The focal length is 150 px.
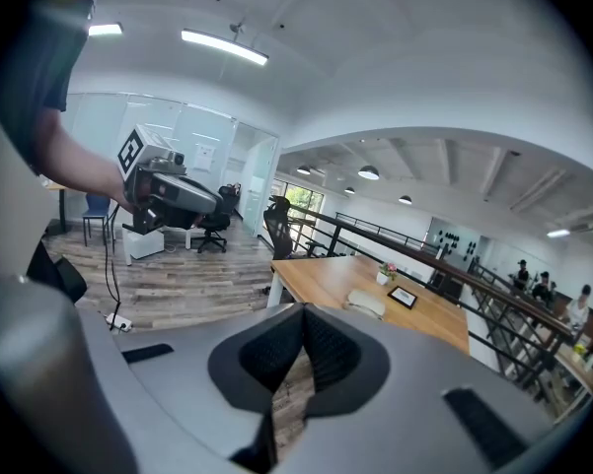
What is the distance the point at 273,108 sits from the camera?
2.58 m

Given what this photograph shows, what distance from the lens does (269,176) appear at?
10.401ft

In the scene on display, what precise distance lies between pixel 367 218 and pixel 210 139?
6.90 metres

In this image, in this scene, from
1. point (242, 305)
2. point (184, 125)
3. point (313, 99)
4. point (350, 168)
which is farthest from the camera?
point (350, 168)

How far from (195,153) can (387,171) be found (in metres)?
6.35

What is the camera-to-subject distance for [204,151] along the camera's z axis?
232.5 centimetres

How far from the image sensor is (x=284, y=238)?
1.67 m

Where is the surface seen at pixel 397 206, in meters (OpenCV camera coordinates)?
(4.446, -1.343, 5.719)

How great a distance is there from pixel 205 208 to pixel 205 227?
228.4cm

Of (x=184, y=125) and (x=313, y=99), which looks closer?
(x=184, y=125)

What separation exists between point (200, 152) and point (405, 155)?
5.59m

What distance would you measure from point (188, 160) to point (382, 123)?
3.09 meters

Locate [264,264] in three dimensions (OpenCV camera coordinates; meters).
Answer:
(-0.510, 0.446, 2.365)

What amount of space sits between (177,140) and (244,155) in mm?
2830

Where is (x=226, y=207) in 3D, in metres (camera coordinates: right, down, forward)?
(-1.218, -0.508, 2.436)

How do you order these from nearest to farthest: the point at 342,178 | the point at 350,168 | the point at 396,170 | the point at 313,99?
the point at 313,99 → the point at 396,170 → the point at 350,168 → the point at 342,178

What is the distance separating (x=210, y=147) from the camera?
2.35 meters

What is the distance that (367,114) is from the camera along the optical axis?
139.1cm

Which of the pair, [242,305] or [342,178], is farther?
[342,178]

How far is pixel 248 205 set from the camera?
402.9cm

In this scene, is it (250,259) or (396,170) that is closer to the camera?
(250,259)

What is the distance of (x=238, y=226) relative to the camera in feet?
13.18

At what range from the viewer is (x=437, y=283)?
3.67m
